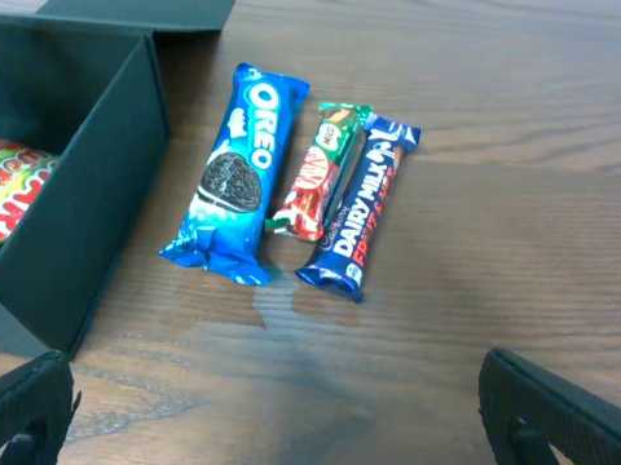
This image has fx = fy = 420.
**Question:** hey which is further back, point (449, 286) or point (542, 399)
a: point (542, 399)
b: point (449, 286)
**Answer:** b: point (449, 286)

**Question:** Tell me if point (600, 350) is nearer to the camera than 480 mm.
a: No
b: Yes
**Answer:** b: Yes

**Question:** I need to know which is nearer the camera, point (377, 177) or point (545, 172).
a: point (377, 177)
b: point (545, 172)
**Answer:** a: point (377, 177)

**Question:** Tell me if point (289, 78) is beyond 700 mm from the camera.
a: No
b: Yes
**Answer:** a: No

**Question:** What is the depth value of point (291, 231)?
a: 242 mm
b: 142 mm
**Answer:** a: 242 mm

**Question:** What is the true 3D distance from point (289, 78) to point (542, 399)?
a: 285 mm
b: 456 mm
**Answer:** a: 285 mm

